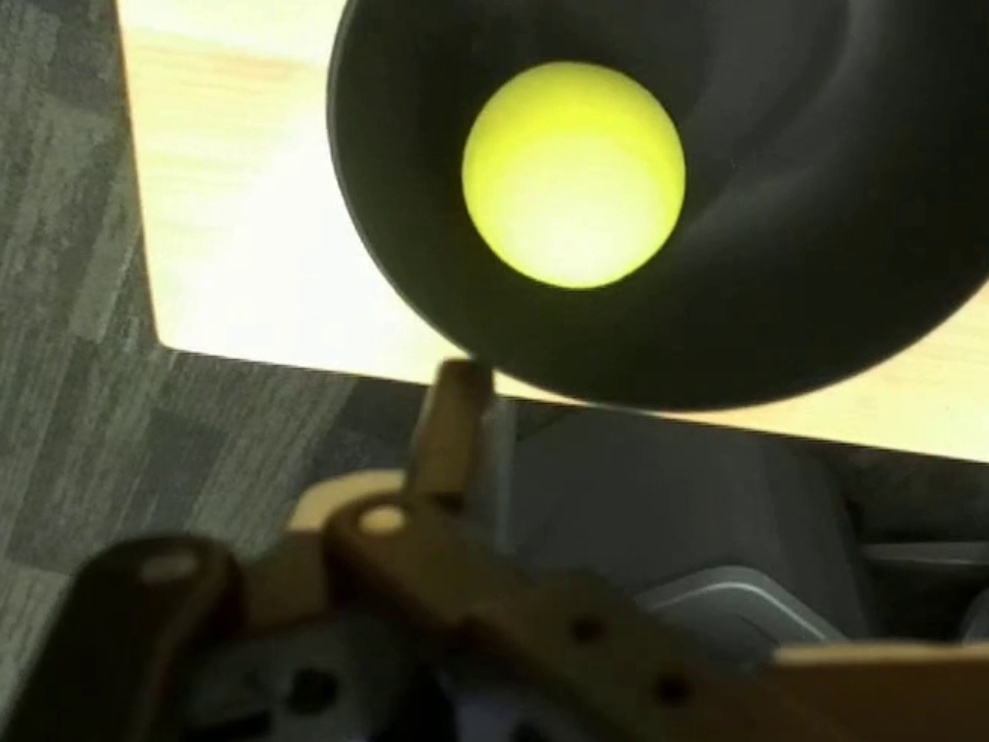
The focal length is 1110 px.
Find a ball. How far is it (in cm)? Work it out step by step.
Location: (572, 174)
Endpoints: (573, 62), (573, 288)
Size in the image = 288 − 62 = 226 px
Physical size ≈ 5.6 cm
Depth = focal length × physical size / size in the image = 1110 × 5.6 / 226 = 27.5 cm
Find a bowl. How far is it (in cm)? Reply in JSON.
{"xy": [893, 134], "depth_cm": 29.9}
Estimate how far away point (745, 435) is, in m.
1.487
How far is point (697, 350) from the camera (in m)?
0.322
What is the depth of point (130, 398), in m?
1.582
